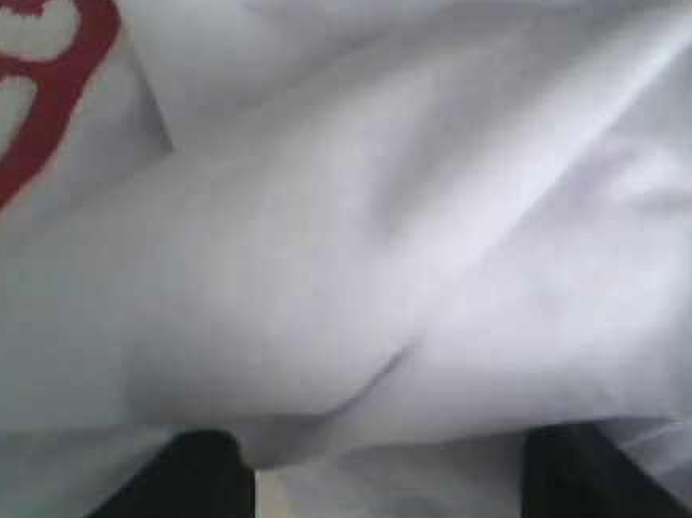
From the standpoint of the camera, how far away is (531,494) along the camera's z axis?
0.371 feet

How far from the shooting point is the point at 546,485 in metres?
0.10

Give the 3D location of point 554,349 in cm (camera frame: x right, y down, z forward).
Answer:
(3.0, 1.3, 11.1)

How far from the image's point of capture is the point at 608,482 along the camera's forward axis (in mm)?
90

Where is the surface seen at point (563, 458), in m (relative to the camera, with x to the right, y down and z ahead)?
(0.027, 0.025, 0.098)

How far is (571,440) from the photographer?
0.10 metres

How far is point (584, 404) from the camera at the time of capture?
0.11m

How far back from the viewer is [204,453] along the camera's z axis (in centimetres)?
9.8

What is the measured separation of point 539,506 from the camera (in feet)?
0.35

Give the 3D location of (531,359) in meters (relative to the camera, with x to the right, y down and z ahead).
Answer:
(0.027, 0.014, 0.111)

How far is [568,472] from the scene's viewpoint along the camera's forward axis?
0.10 m

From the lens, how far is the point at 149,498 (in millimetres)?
88

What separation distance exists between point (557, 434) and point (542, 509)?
1.2cm
